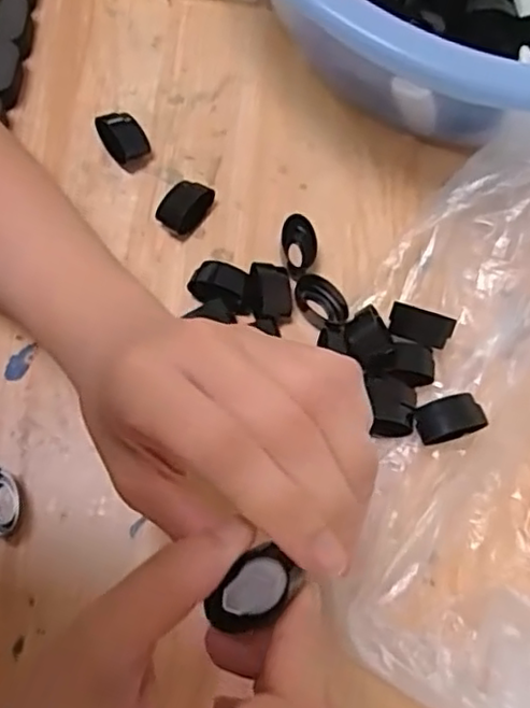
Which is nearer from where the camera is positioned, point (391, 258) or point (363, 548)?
point (363, 548)

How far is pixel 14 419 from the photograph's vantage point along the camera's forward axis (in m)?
0.347

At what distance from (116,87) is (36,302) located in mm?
206

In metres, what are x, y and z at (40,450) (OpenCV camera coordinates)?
(-0.112, 0.048, 0.341)

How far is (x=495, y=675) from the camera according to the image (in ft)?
0.943

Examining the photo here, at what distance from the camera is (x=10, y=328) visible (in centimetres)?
36.2

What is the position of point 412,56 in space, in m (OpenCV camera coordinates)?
(0.067, -0.136, 0.314)

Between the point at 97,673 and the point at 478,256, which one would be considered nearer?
the point at 97,673

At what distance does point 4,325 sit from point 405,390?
0.214m

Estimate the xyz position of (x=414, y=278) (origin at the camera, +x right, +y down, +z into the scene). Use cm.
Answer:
(8.2, -4.2, 37.8)

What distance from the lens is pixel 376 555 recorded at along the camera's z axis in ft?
1.080

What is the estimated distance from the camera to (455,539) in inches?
13.20

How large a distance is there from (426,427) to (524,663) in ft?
0.364

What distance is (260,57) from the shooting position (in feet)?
1.474

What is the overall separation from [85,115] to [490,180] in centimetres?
23.9

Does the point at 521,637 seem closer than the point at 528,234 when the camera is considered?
Yes

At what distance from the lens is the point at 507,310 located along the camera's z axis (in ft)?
1.226

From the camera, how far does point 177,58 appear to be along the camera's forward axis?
43.9 cm

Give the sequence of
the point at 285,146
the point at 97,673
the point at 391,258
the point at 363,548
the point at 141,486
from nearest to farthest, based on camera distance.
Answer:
the point at 97,673 < the point at 141,486 < the point at 363,548 < the point at 391,258 < the point at 285,146

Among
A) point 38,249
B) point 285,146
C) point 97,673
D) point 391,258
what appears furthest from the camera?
point 285,146

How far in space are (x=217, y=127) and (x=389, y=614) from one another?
0.295 meters

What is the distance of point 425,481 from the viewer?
1.129ft

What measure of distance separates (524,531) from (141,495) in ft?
0.684
